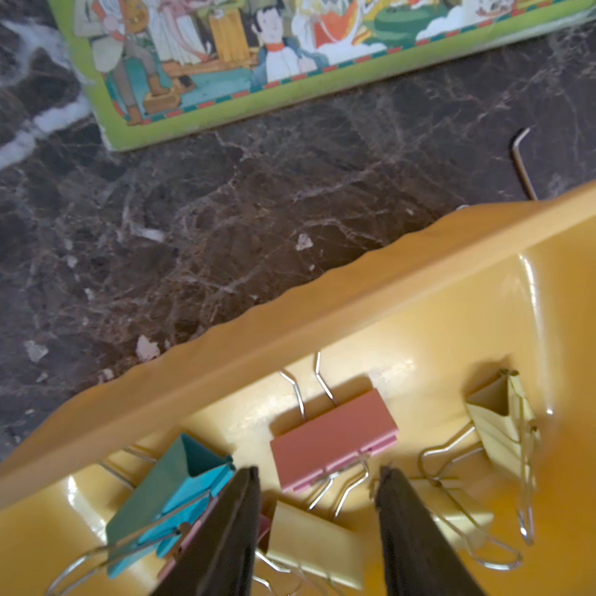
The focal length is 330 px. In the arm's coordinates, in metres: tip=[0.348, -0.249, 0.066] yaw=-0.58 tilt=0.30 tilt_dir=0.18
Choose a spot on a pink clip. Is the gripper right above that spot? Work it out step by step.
Pink clip: at (334, 438)
Where the gripper would land: (294, 394)
Offset right in the image ~ 0.014 m
Offset up in the image ~ -0.015 m
Image right, in the arm's axes = (cos(yaw), sin(yaw)) = (cos(-0.58), sin(-0.58)) = (0.836, -0.548)
Image up, in the arm's axes = (-sin(yaw), cos(yaw)) = (0.548, 0.836)
Move = offset right * image right + offset up * image up = 0.014 * (0.836, -0.548) + (-0.015) * (0.548, 0.836) = (0.003, -0.020) m
Target = tip + move = (0.348, -0.249) + (0.003, -0.020) = (0.351, -0.269) m
Length of the move = sqrt(0.003**2 + (-0.020)**2) = 0.02022 m
Lined up (within 0.02 m)? 0.02022 >= 0.02, so no
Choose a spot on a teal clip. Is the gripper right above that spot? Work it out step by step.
Teal clip: at (168, 490)
Where the gripper would land: (294, 394)
Offset right in the image ~ -0.049 m
Offset up in the image ~ -0.022 m
Image right, in the arm's axes = (cos(yaw), sin(yaw)) = (cos(-0.58), sin(-0.58)) = (0.836, -0.548)
Image up, in the arm's axes = (-sin(yaw), cos(yaw)) = (0.548, 0.836)
Move = offset right * image right + offset up * image up = -0.049 * (0.836, -0.548) + (-0.022) * (0.548, 0.836) = (-0.053, 0.008) m
Target = tip + move = (0.348, -0.249) + (-0.053, 0.008) = (0.295, -0.241) m
Length of the move = sqrt((-0.053)**2 + 0.008**2) = 0.054 m
Lined up (within 0.02 m)? 0.054 >= 0.02, so no
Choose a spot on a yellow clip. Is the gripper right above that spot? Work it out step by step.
Yellow clip: at (313, 537)
Where the gripper would land: (294, 394)
Offset right in the image ~ 0.005 m
Offset up in the image ~ -0.061 m
Image right, in the arm's axes = (cos(yaw), sin(yaw)) = (cos(-0.58), sin(-0.58)) = (0.836, -0.548)
Image up, in the arm's axes = (-sin(yaw), cos(yaw)) = (0.548, 0.836)
Move = offset right * image right + offset up * image up = 0.005 * (0.836, -0.548) + (-0.061) * (0.548, 0.836) = (-0.029, -0.054) m
Target = tip + move = (0.348, -0.249) + (-0.029, -0.054) = (0.319, -0.303) m
Length of the move = sqrt((-0.029)**2 + (-0.054)**2) = 0.061 m
Lined up (within 0.02 m)? 0.061 >= 0.02, so no
